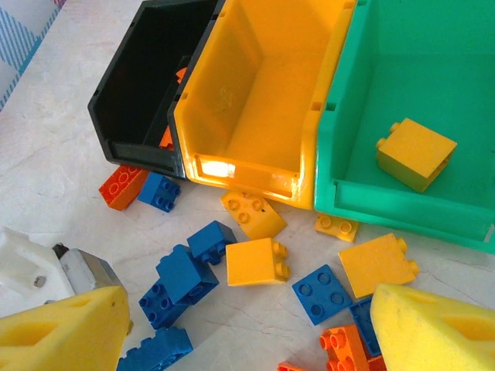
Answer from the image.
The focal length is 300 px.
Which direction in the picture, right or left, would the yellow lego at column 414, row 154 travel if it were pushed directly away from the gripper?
right

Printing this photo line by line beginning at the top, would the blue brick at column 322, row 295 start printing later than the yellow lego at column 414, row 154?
yes

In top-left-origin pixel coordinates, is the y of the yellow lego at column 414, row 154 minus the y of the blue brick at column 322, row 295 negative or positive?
negative

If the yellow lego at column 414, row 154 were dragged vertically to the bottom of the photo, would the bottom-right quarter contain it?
yes

